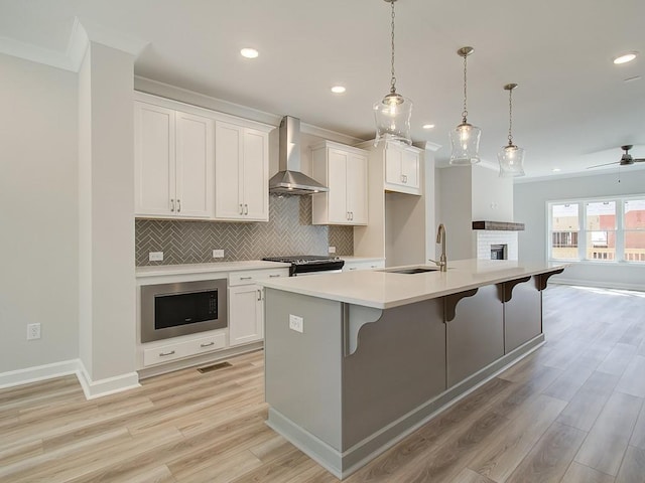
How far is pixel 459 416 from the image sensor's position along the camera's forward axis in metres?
2.34

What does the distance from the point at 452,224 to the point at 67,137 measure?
20.8ft

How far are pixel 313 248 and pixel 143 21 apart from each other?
3179mm

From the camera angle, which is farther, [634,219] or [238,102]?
[634,219]

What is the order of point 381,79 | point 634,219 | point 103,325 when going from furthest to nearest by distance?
point 634,219, point 381,79, point 103,325

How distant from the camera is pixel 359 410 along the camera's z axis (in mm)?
1880

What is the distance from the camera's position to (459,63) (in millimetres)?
3105

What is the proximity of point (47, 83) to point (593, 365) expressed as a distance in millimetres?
5422

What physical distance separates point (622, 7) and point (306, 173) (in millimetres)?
3379

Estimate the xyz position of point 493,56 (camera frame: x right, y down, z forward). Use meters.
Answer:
(1.44, -1.56, 2.98)

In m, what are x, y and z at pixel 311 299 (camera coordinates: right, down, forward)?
(-0.06, 0.32, 1.94)

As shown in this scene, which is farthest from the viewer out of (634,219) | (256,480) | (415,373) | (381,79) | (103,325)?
(634,219)

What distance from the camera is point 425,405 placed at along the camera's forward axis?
90.1 inches

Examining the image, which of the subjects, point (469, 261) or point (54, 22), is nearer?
point (54, 22)

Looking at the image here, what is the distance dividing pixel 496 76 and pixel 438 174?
407cm

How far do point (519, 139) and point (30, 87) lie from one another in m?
6.06

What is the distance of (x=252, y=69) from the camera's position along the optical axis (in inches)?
126

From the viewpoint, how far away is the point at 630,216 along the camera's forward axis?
25.6 feet

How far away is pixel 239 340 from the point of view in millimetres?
3496

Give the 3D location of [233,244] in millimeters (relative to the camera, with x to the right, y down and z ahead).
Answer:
(-1039, 29, 4117)

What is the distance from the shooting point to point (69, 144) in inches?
121

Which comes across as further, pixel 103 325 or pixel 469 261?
pixel 469 261

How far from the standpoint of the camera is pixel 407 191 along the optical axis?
5449 millimetres
